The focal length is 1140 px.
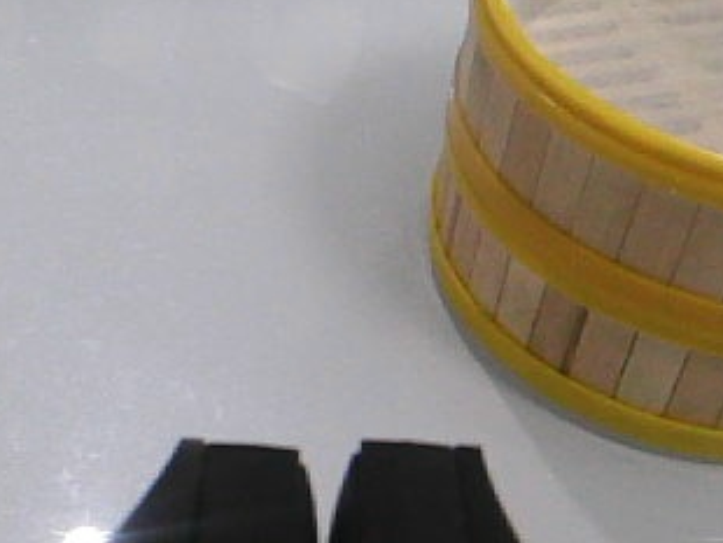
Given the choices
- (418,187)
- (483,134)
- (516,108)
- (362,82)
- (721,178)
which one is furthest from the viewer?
(362,82)

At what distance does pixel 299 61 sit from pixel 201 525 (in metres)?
0.495

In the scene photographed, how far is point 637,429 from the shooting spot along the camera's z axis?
0.418 meters

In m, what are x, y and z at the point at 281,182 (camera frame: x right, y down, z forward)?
(-0.036, -0.040, 0.508)

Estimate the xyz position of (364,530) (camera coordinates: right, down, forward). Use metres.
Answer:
(0.000, 0.022, 0.098)

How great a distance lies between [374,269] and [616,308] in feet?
0.393

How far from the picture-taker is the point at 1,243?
0.464 meters

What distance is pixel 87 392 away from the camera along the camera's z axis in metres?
0.416

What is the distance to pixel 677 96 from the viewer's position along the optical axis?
420 millimetres

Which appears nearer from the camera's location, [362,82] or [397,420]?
[397,420]

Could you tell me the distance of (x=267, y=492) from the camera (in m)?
0.103

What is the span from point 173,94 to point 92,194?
0.266 ft

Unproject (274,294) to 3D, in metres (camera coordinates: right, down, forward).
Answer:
(-0.035, 0.009, 0.459)

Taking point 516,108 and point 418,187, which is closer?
point 516,108

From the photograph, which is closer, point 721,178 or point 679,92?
point 721,178

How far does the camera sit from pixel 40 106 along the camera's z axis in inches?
20.91

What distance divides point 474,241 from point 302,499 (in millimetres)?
335

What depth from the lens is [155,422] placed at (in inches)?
16.12

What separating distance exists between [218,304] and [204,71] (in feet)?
0.522

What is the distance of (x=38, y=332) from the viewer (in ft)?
1.422

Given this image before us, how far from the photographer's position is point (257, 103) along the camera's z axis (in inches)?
21.56

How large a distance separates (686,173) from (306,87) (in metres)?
0.259

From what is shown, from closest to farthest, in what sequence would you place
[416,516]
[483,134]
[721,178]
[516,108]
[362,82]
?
[416,516], [721,178], [516,108], [483,134], [362,82]
